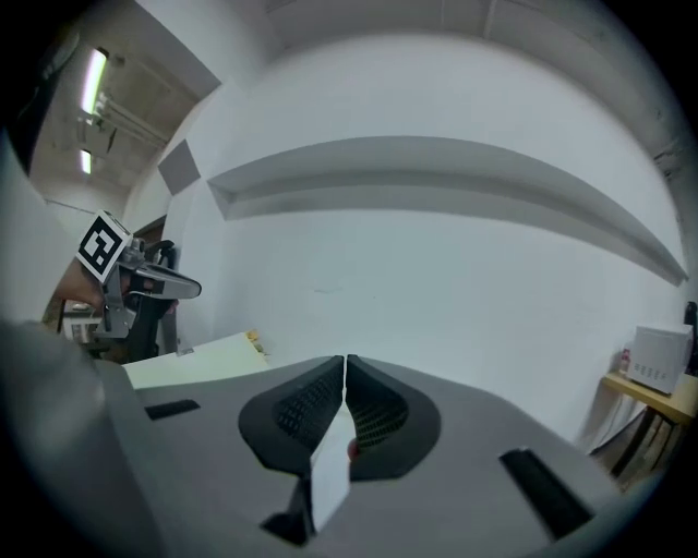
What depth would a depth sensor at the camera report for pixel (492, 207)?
Around 42.9 centimetres.
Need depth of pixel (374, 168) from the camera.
The camera is 51.7 centimetres from pixel (374, 168).
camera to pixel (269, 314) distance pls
It's 59.1 centimetres away.
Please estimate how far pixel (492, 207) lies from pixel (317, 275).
Approximately 64.2 centimetres.
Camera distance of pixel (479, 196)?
Roughly 44.2 centimetres from the viewpoint.
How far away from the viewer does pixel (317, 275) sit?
That's 55.3 centimetres.
